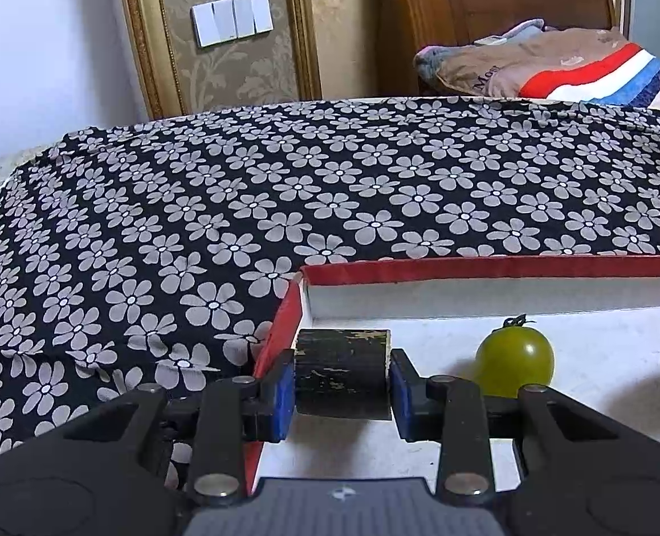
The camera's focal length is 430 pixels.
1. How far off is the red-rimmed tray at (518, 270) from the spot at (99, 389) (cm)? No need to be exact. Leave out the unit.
22
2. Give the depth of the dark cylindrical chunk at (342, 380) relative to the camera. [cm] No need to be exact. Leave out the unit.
14
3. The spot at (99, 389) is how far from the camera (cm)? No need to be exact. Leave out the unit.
20
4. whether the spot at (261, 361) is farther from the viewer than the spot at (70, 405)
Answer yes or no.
no
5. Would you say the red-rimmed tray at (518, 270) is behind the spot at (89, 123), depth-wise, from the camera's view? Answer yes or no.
no
